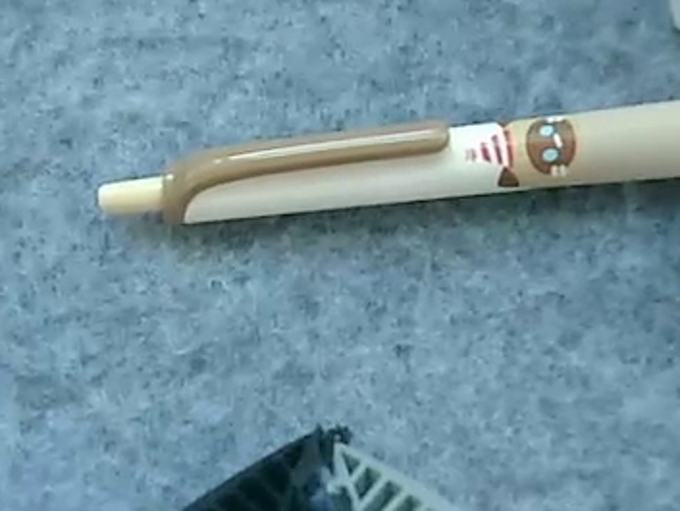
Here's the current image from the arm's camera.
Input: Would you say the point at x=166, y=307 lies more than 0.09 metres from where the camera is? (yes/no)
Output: Yes
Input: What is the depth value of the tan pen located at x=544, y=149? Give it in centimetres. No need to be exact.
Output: The tan pen located at x=544, y=149 sits about 13 centimetres away.
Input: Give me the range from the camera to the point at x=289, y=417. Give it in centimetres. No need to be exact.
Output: 14 centimetres.
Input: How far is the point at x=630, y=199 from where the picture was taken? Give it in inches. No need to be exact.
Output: It's 6 inches away.
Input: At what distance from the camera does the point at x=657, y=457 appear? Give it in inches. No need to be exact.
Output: Close to 5 inches.
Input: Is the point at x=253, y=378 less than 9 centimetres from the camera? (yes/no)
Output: No
